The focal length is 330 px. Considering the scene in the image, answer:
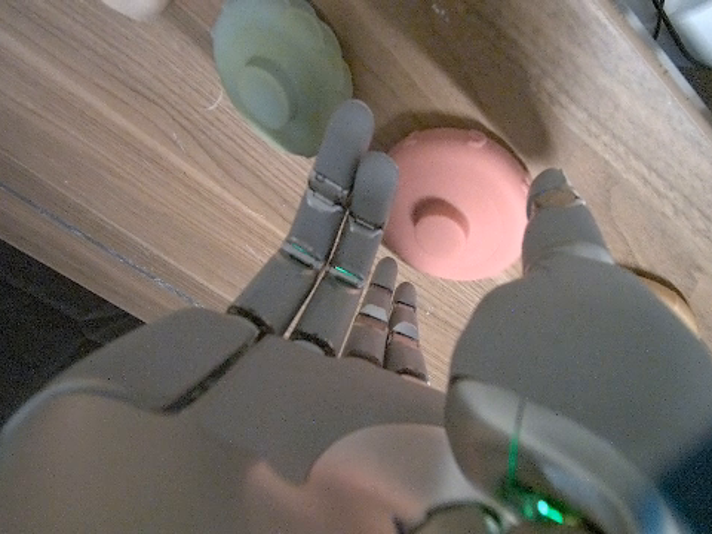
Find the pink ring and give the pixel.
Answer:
[453,209]

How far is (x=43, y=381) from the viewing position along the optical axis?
22.55 inches

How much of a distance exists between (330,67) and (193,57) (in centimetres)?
8.8

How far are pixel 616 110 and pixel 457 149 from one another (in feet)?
0.192

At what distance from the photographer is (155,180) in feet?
0.943

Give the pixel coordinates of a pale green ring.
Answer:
[276,67]

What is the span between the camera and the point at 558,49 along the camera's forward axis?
11.1 centimetres

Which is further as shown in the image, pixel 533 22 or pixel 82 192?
pixel 82 192

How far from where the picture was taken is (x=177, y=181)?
10.83 inches

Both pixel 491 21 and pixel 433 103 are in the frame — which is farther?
pixel 433 103

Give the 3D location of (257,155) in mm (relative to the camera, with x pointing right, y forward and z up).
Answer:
(-59, 215, 63)

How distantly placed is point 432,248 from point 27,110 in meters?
0.333

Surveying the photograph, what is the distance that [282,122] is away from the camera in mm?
154

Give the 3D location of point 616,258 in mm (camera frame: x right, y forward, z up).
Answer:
(131, 153, 4)

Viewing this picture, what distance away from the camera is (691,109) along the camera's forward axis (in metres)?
0.105

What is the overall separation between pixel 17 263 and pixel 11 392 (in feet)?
0.654

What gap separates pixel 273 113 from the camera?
153mm

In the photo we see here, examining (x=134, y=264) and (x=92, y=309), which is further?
(x=92, y=309)

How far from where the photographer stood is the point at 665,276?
148 millimetres
